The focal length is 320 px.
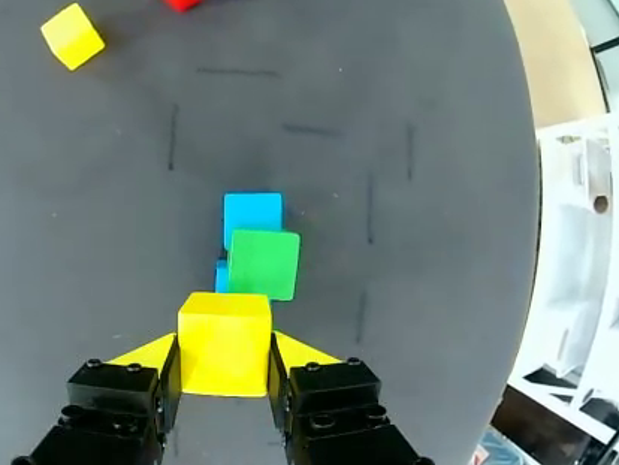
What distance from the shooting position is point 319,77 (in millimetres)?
196

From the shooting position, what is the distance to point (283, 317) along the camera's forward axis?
0.657 feet

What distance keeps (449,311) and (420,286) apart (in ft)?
0.136

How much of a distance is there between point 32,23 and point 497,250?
0.433 meters

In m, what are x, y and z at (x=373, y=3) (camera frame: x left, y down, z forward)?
(-0.063, -0.180, 0.204)

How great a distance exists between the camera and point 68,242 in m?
0.159

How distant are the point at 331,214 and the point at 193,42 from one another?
0.146 m

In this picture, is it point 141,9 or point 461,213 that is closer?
point 141,9

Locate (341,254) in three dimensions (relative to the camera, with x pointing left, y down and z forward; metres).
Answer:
(-0.021, 0.015, 0.207)

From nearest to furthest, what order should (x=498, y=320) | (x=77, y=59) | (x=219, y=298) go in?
(x=219, y=298) < (x=77, y=59) < (x=498, y=320)

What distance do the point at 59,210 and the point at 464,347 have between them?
1.102ft

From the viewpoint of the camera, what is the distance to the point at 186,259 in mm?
181

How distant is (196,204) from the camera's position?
18.0cm

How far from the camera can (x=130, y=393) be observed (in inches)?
2.31

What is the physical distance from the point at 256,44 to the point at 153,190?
0.119m

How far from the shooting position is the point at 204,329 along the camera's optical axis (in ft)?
0.296

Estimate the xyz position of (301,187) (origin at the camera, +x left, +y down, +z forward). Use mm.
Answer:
(5, -28, 197)

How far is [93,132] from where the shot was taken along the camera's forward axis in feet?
0.519

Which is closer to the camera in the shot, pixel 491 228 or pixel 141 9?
pixel 141 9

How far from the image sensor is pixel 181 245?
0.180 metres

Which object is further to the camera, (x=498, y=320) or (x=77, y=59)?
(x=498, y=320)

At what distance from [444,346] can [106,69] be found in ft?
1.086

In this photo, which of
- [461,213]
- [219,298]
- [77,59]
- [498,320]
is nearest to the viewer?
[219,298]
